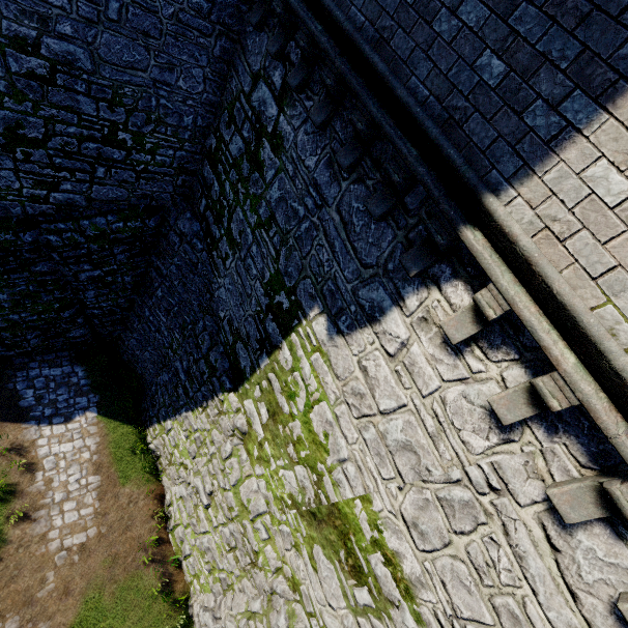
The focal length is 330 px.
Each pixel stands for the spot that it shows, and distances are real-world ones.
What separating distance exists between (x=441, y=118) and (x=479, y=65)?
0.50m

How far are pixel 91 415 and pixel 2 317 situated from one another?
4148 millimetres

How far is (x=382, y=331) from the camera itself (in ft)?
16.3

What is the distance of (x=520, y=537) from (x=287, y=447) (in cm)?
461

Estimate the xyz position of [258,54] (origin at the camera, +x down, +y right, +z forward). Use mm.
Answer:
(-5230, -1123, 6785)

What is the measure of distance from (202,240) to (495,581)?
9.61m

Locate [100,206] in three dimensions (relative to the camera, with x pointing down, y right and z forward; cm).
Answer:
(-300, -601, 931)

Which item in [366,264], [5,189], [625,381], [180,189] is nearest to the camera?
[625,381]

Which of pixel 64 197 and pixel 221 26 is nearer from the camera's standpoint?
pixel 221 26

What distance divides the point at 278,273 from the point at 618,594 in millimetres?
6328

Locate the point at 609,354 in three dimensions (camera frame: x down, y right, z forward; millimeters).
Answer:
(321, 2299, 2595)

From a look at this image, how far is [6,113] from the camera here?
6715mm

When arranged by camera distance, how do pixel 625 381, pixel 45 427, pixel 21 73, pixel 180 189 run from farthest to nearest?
pixel 45 427 > pixel 180 189 > pixel 21 73 > pixel 625 381

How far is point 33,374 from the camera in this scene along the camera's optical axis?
37.4 feet

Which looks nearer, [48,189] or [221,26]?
[221,26]

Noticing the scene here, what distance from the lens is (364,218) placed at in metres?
5.06

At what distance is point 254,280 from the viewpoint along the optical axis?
7.71 metres

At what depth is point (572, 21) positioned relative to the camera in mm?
2664

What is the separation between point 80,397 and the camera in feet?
38.5

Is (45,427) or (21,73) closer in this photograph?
(21,73)

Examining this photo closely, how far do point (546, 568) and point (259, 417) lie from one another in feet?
19.6

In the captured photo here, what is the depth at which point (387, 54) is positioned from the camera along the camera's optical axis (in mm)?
3954

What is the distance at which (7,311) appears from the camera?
10.0 metres
